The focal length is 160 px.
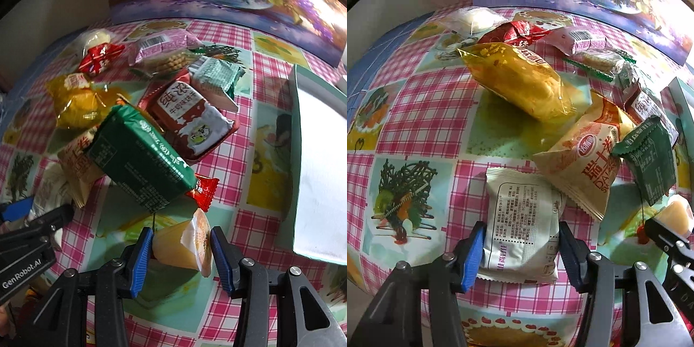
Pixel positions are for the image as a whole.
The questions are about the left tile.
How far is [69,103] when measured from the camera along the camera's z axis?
0.128 metres

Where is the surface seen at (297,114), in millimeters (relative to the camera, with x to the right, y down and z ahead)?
(119, -61, 119)

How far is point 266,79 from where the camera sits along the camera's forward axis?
6.46 inches

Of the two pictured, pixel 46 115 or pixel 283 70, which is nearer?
pixel 283 70

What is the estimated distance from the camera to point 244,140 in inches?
5.55

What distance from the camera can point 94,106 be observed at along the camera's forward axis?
5.85 inches

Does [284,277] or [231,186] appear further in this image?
[231,186]

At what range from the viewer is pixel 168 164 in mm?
99

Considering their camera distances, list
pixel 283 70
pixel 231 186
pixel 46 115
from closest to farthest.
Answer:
pixel 231 186, pixel 283 70, pixel 46 115

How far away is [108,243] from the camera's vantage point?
12.5 cm

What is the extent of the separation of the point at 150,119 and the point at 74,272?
0.397ft

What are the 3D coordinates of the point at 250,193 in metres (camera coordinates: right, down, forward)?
(0.065, 0.016, 0.126)

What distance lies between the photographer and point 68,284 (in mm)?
51

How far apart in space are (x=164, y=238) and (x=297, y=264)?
0.127 meters

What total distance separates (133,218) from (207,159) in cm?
8.1

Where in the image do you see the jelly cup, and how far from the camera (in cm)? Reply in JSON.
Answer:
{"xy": [177, 246], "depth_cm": 8.7}

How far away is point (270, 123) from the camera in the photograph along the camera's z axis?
0.144 m

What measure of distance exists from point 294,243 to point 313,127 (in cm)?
14.3
